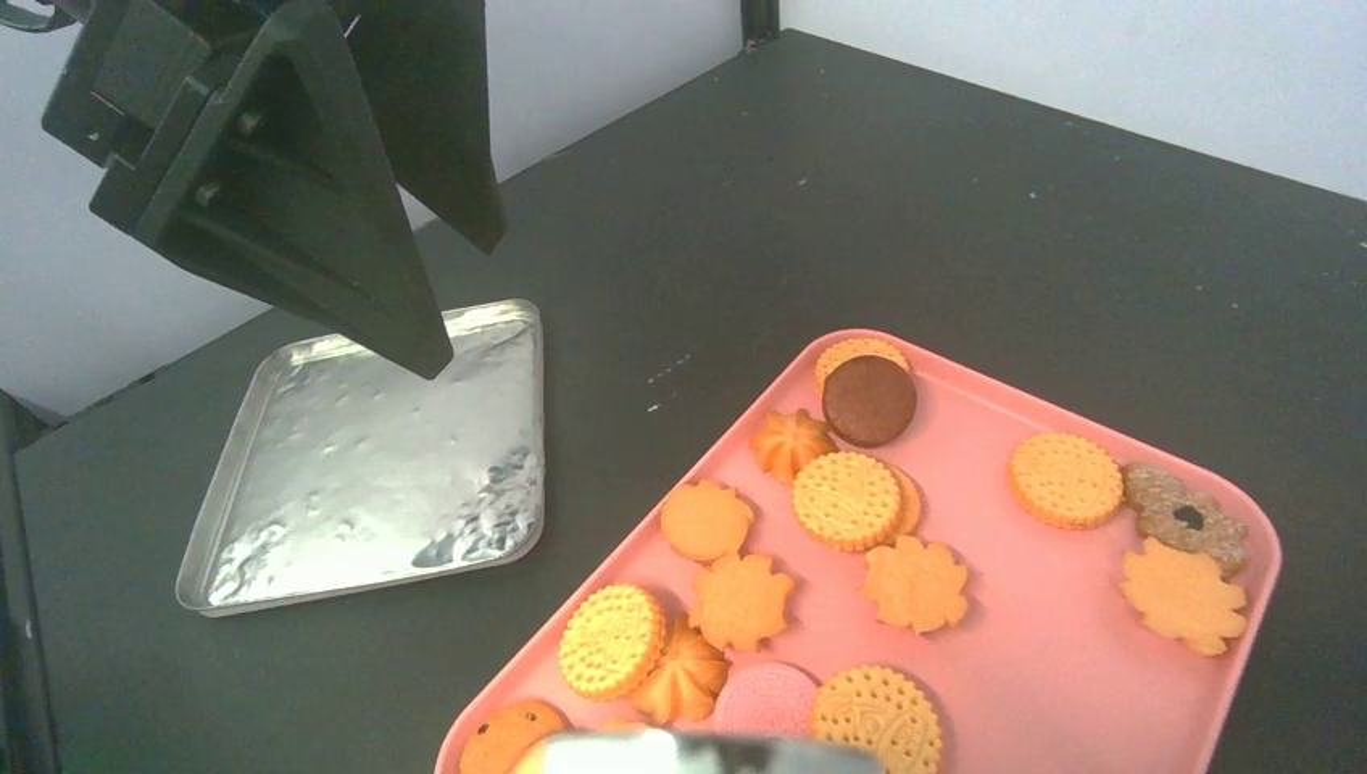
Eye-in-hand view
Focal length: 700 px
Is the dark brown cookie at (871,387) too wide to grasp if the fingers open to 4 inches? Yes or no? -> No.
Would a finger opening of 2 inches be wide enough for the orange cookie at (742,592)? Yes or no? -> Yes.
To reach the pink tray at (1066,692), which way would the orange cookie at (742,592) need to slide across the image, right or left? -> right
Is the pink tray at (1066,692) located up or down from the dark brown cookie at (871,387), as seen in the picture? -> down
